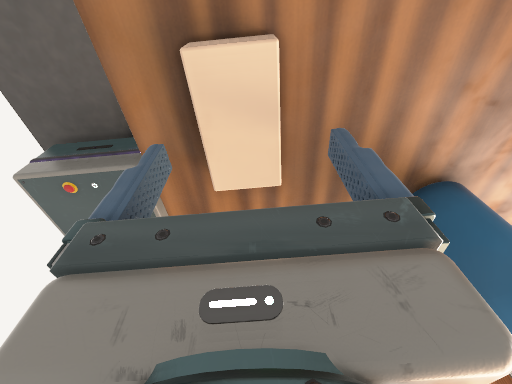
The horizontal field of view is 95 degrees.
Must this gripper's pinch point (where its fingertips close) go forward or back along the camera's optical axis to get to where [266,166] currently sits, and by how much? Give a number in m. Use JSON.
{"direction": "forward", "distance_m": 0.031}

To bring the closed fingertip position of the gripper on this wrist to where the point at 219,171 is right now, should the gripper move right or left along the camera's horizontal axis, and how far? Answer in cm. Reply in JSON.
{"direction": "left", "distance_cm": 2.5}

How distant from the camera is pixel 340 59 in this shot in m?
0.170

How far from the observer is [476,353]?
0.144 ft

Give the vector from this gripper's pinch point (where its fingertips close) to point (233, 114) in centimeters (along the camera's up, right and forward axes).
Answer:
(2.5, -1.0, 0.3)

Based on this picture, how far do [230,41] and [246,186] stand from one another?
0.107 meters

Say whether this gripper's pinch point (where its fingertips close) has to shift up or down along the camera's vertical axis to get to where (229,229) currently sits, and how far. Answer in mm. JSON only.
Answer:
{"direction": "down", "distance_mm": 41}

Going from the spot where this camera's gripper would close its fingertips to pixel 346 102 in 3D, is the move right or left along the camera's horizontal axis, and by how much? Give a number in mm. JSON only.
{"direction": "right", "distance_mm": 79}

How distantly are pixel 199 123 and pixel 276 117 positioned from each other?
0.181ft

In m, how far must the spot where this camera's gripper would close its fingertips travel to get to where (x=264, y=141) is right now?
0.023

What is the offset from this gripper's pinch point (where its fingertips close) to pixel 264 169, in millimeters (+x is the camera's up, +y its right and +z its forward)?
(-11, 12, 33)

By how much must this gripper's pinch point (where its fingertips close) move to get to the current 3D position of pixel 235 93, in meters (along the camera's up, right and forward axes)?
(0.036, -0.008, -0.005)

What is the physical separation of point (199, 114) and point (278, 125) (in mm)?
57

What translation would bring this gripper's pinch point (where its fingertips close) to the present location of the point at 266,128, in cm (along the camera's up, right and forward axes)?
(1.7, 1.3, 1.1)

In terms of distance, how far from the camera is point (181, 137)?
204 mm

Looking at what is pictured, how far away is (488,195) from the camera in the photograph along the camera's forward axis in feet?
0.851

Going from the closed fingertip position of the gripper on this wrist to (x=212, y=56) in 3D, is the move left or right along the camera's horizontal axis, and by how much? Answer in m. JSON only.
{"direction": "left", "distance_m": 0.021}

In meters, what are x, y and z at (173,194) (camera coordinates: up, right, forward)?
(-0.003, -0.086, 0.243)

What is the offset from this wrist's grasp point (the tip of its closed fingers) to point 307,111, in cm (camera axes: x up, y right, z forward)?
(3.7, 4.8, 3.2)

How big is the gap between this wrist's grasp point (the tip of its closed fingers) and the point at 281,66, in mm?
68
